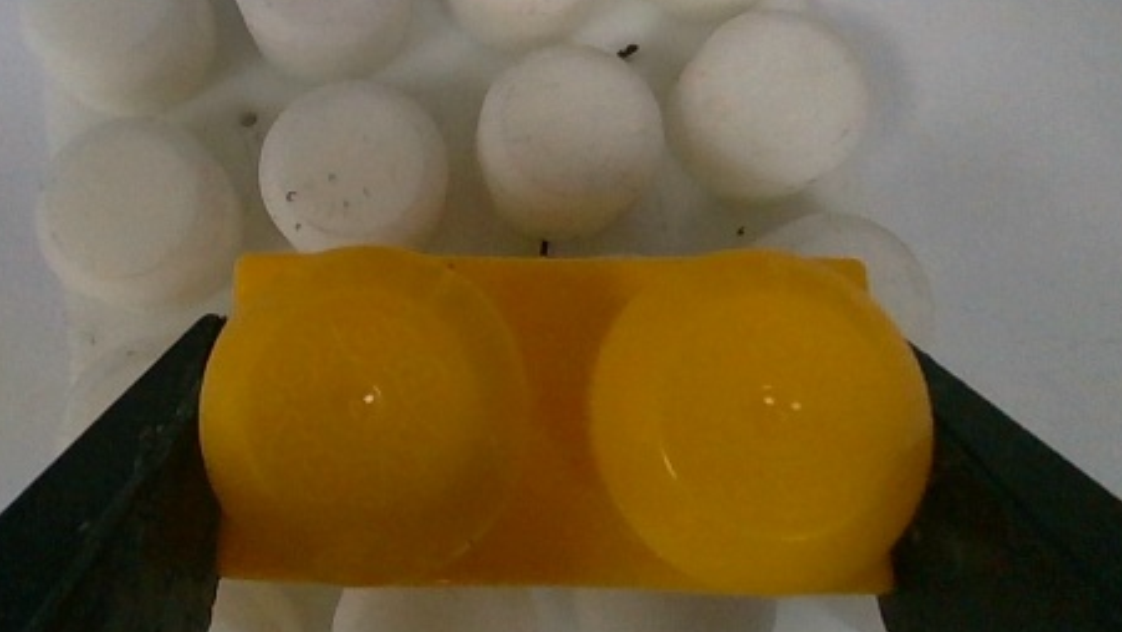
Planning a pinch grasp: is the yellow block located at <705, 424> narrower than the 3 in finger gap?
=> Yep.
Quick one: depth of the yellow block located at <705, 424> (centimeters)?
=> Approximately 7.4 cm.
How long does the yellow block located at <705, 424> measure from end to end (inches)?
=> About 2.2 in.
